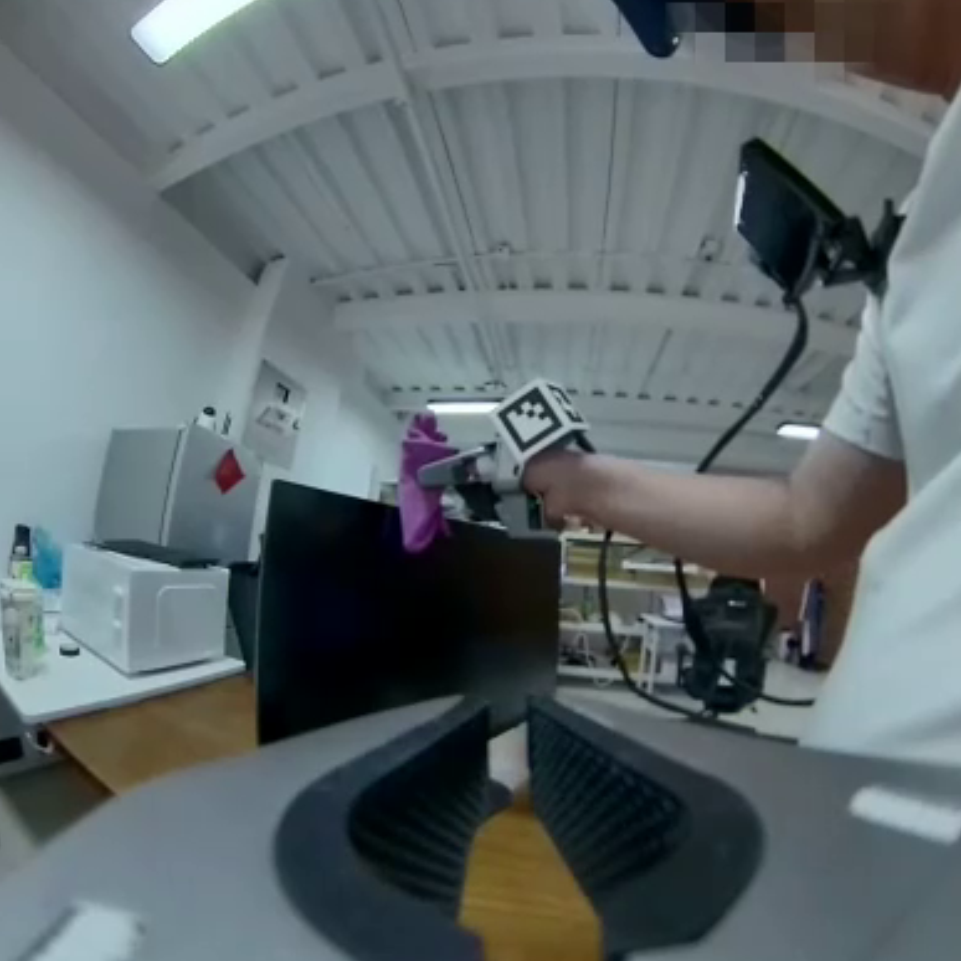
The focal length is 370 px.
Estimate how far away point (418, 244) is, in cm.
179.2
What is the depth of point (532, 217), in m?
1.53
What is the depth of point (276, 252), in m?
1.82
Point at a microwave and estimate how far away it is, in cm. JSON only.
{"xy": [140, 614], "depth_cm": 62.4}
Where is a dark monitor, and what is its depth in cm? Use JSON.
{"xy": [366, 627], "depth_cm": 38.2}
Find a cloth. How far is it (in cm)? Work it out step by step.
Location: (428, 445)
Opposite edges: (421, 553), (430, 416)
Size in the image = sqrt((430 - 421)^2 + (553 - 416)^2) = 137 px
Actual size ≈ 17.0 cm
Depth = focal length * actual size / size in the image = 370 * 17.0 / 137 = 45.9 cm
